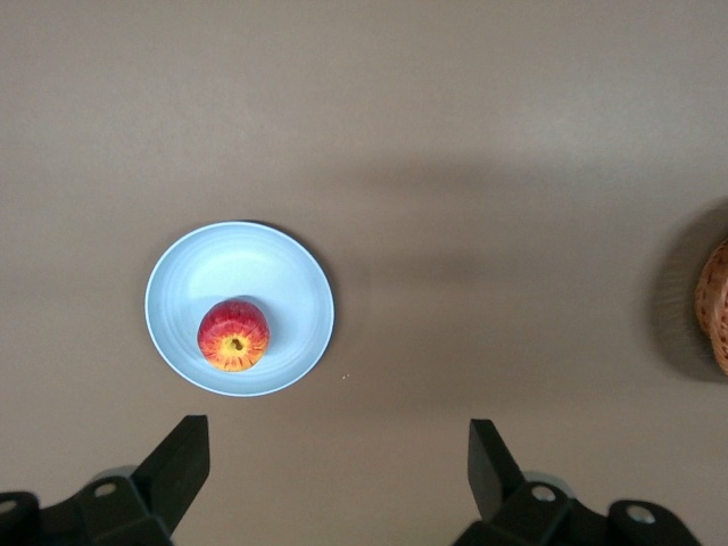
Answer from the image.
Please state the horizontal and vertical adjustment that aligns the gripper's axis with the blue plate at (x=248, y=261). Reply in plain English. 4.7 inches to the left and 2.1 inches up in the end effector's frame.
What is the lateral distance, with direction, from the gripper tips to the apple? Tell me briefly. 4.8 inches to the left, approximately.
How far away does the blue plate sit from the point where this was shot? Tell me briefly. Looks like 18.8 inches.
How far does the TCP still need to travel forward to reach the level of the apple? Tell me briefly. Approximately 10.7 inches.
